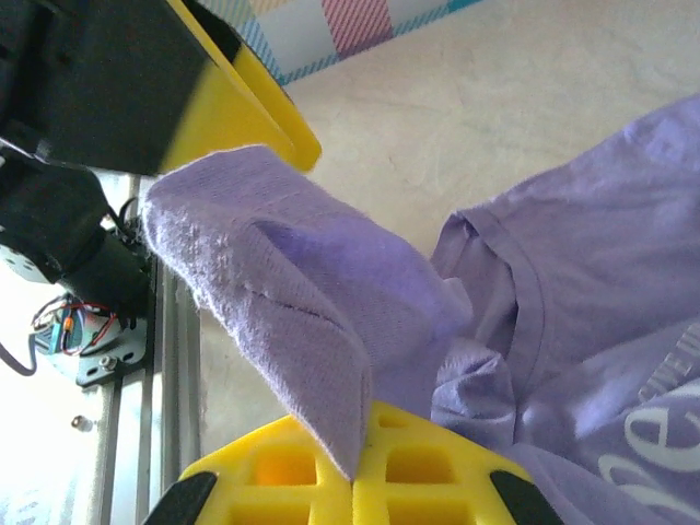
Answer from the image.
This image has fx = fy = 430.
Question: The point at (x=430, y=143) or the inside-out t-shirt at pixel (x=569, y=263), which one's closer? Answer in a sentence.
Answer: The inside-out t-shirt at pixel (x=569, y=263) is the nearer one.

Question: Distance of the point at (x=325, y=171) from the lens? Answer in cm. Tell me briefly.
Answer: 44.4cm.

Question: Could you check which is nearer to the camera, the point at (x=202, y=49) or the point at (x=241, y=216)? Tell me briefly.
Answer: The point at (x=241, y=216), it seems.

